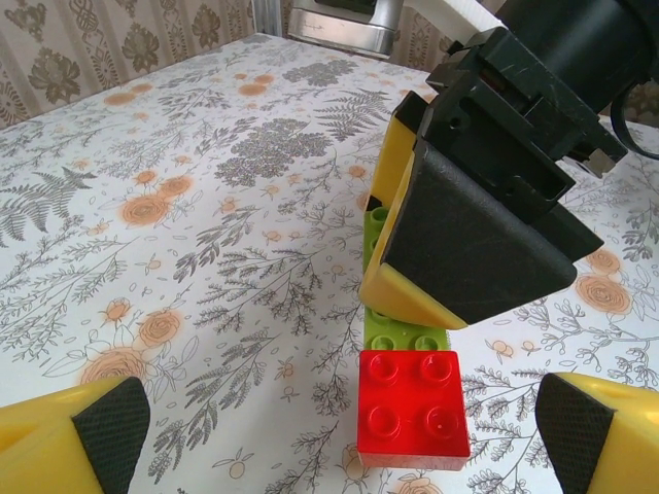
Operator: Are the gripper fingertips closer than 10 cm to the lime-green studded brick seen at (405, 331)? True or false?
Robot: True.
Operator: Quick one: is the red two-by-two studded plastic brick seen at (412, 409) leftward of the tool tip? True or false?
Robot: False.
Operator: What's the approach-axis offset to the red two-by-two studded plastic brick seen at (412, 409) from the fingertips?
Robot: 1.8 cm.
